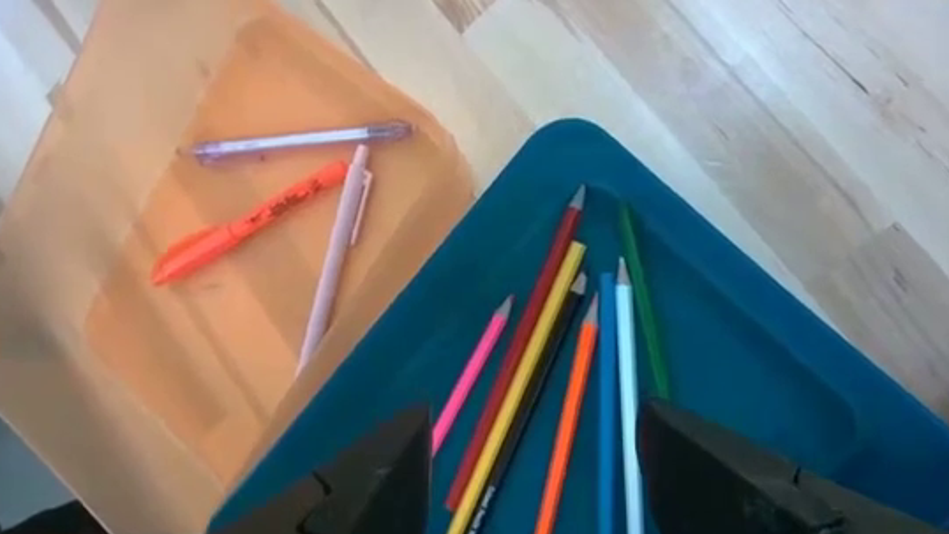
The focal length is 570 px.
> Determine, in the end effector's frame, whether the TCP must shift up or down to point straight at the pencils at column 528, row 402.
down
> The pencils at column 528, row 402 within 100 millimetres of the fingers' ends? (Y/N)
N
